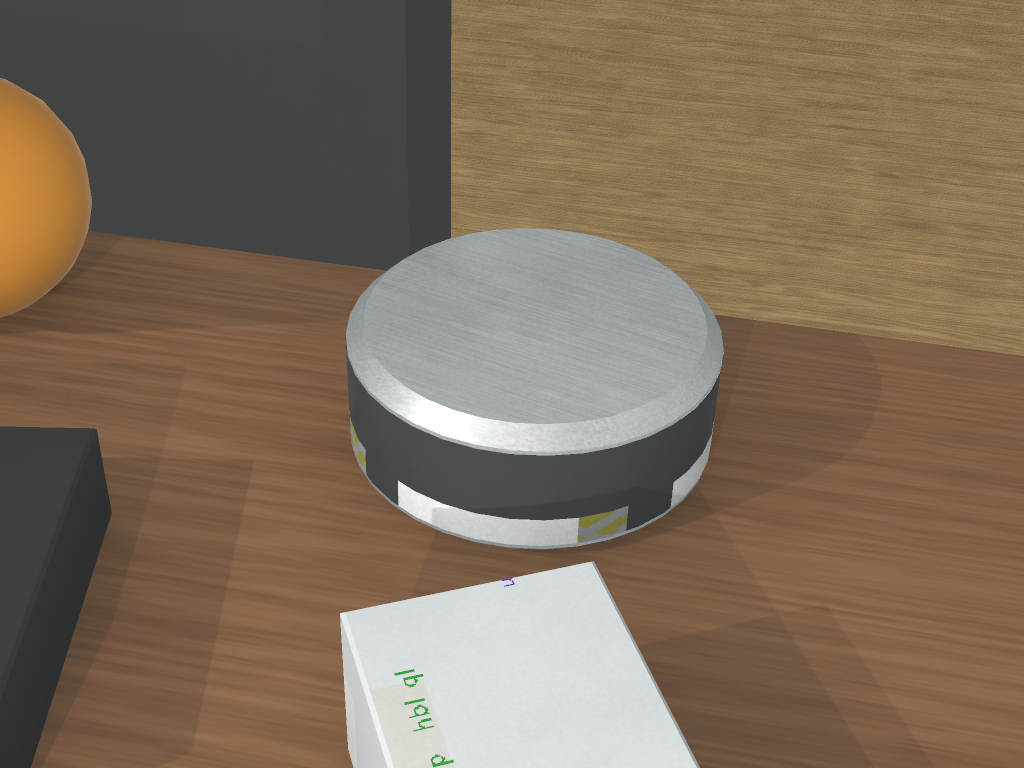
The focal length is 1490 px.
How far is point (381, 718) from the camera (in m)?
0.24
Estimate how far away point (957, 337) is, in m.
1.72
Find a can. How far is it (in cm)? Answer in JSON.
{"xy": [532, 387], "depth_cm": 31.4}
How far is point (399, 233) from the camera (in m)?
1.58
